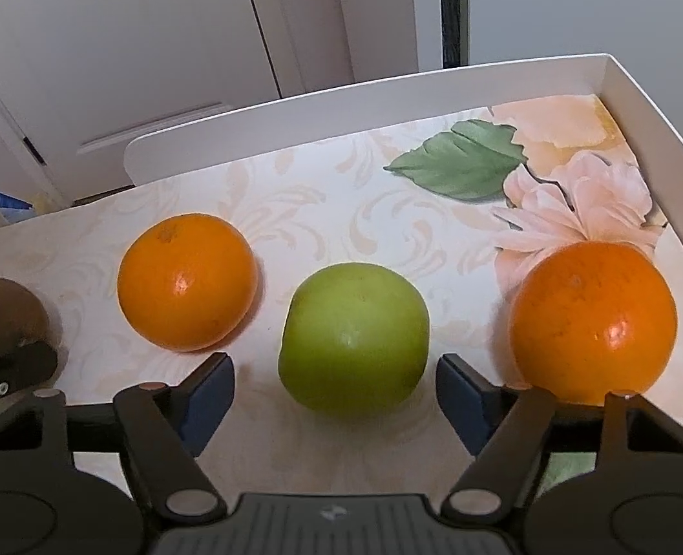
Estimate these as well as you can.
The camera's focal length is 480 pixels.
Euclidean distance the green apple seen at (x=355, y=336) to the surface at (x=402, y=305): 1.8 cm
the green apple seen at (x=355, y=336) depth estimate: 14.5 cm
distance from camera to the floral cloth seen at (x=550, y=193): 21.8 cm
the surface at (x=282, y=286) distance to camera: 21.2 cm
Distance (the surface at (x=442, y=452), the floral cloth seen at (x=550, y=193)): 13.4 cm
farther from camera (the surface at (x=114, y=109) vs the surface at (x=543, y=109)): the surface at (x=114, y=109)
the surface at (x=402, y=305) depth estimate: 15.0 cm
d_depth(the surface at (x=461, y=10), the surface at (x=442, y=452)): 10.8 cm
